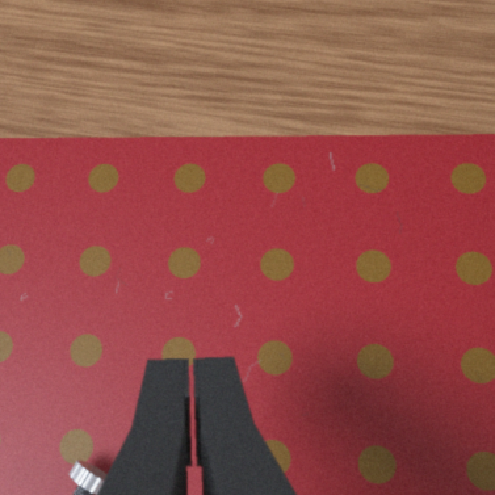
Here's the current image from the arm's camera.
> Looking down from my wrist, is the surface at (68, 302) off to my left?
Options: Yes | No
Yes
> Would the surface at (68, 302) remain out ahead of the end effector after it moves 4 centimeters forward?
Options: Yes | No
Yes
